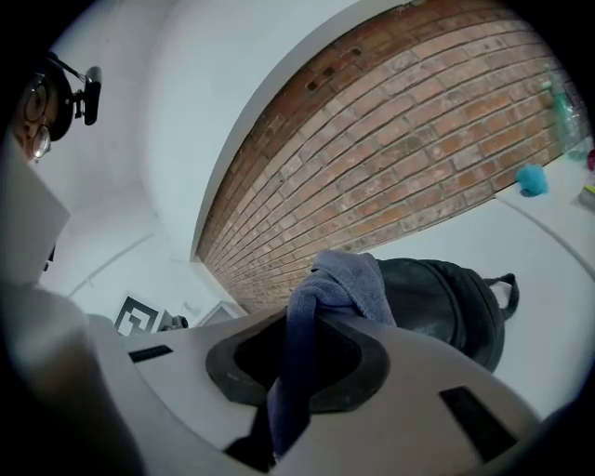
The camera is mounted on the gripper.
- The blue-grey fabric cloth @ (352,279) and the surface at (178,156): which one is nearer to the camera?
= blue-grey fabric cloth @ (352,279)
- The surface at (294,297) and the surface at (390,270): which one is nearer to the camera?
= surface at (294,297)
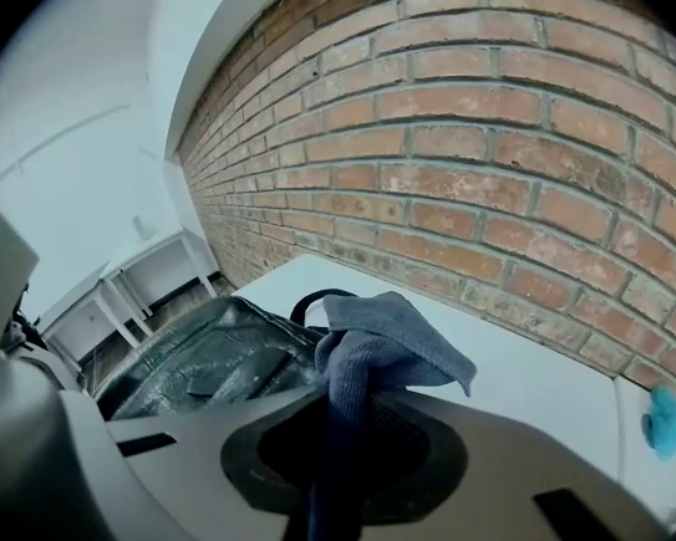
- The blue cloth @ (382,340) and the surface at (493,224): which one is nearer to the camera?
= blue cloth @ (382,340)
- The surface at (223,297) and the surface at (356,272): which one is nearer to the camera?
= surface at (223,297)
